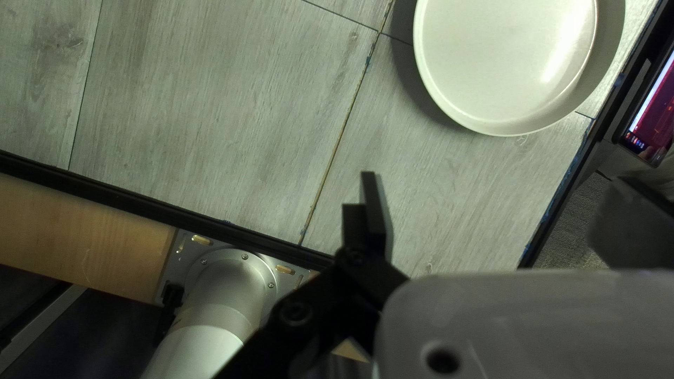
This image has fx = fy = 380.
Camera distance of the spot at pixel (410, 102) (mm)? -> 477 mm
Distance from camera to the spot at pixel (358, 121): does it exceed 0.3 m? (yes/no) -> yes
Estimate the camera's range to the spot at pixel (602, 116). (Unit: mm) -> 494 mm
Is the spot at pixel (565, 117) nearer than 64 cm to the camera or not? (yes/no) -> yes
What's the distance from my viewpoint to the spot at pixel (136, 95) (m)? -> 0.457 m
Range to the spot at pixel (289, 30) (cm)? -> 44.7 cm
